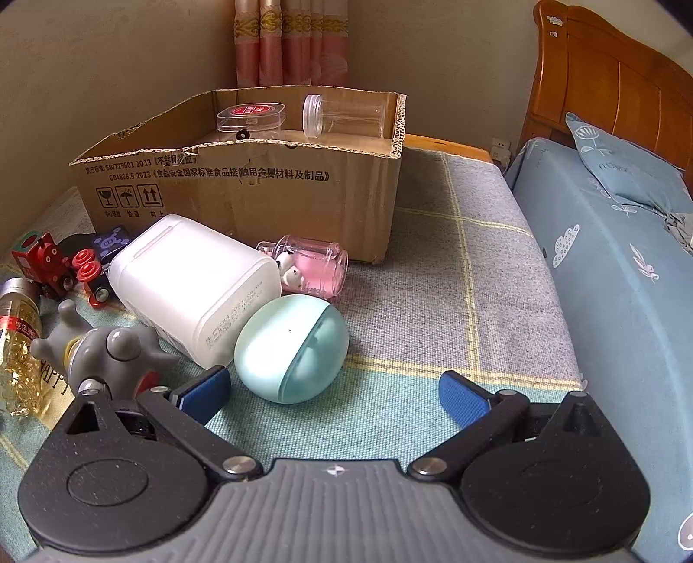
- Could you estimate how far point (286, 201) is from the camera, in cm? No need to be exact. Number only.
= 18
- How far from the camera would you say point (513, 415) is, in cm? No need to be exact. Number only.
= 7
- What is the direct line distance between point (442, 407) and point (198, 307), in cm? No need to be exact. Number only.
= 12
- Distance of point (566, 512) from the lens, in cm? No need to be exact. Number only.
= 3
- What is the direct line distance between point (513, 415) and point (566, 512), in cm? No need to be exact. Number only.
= 4
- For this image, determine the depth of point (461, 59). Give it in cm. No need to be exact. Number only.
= 94
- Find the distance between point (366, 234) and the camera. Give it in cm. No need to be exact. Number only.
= 19
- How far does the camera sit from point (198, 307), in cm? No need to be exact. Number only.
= 13
